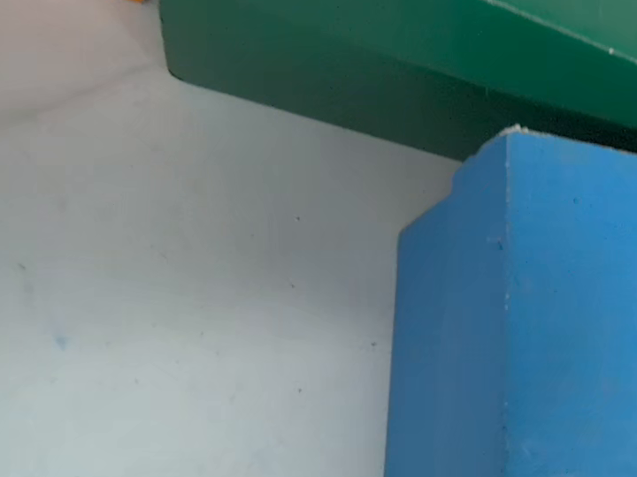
1. How far back from the lens is the surface at (203,454), in cm?
23.2 centimetres.
2. distance from camera to the surface at (223,276), in cm?
24.3 centimetres.
3. Distance from camera to the surface at (289,385): does it exceed 40 centimetres? (yes/no)
No.
4. Tell me whether the surface at (382,16) is closer to the camera than the surface at (95,170). (yes/no)
Yes.
5. Please tell me the depth of the surface at (421,382) as seen from the camera. In cm, please.
20.5 centimetres.
6. What's the distance to the surface at (331,281) from the camera position, in cm?
25.0 centimetres.
7. For the log: distance between the surface at (331,281) and the surface at (223,276), in cm?
3.9 centimetres.
